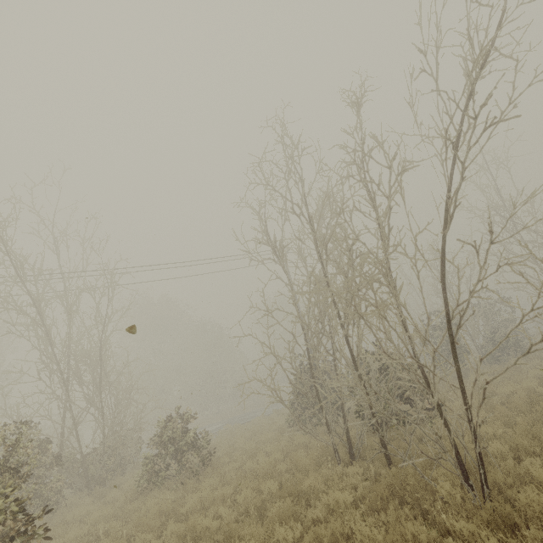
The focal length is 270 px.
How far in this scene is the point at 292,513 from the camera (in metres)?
5.75

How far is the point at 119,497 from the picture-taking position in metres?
10.7

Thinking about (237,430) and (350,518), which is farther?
(237,430)

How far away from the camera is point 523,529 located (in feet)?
13.0

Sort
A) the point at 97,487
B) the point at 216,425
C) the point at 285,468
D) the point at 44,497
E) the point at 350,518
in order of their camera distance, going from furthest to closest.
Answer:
the point at 216,425 → the point at 97,487 → the point at 44,497 → the point at 285,468 → the point at 350,518

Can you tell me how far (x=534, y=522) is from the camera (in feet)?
13.3

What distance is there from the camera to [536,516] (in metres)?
4.18

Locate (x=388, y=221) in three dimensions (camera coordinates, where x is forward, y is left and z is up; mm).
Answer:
(6359, -2733, 1182)

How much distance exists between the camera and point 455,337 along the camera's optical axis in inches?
197

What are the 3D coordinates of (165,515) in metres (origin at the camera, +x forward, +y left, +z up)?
(8.21, 3.22, -7.38)

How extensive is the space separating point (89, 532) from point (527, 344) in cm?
2635

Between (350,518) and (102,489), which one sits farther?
(102,489)

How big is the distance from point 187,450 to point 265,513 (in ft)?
19.8

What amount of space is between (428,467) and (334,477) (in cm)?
225

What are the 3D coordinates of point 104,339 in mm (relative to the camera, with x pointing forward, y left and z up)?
(15180, 9321, -3819)

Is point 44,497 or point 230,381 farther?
point 230,381

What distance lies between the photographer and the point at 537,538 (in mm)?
3750

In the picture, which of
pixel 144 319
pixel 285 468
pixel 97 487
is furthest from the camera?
pixel 144 319

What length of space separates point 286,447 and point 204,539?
19.9 ft

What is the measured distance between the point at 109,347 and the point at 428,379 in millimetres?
16476

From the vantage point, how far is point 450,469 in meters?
5.56

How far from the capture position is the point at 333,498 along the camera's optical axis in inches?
226
